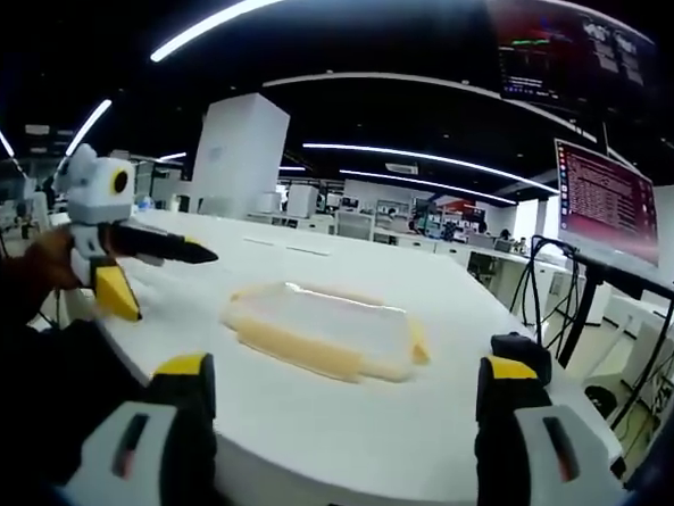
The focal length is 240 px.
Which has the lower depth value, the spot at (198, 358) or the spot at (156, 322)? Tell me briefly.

Going with the spot at (198, 358).

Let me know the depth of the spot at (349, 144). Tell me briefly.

Depth: 4759 mm.

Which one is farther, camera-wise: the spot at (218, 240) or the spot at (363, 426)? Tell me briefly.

Probably the spot at (218, 240).

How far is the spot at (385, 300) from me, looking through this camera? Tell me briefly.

Around 370 mm.

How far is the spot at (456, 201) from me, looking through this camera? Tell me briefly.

I'd say 4974 mm.

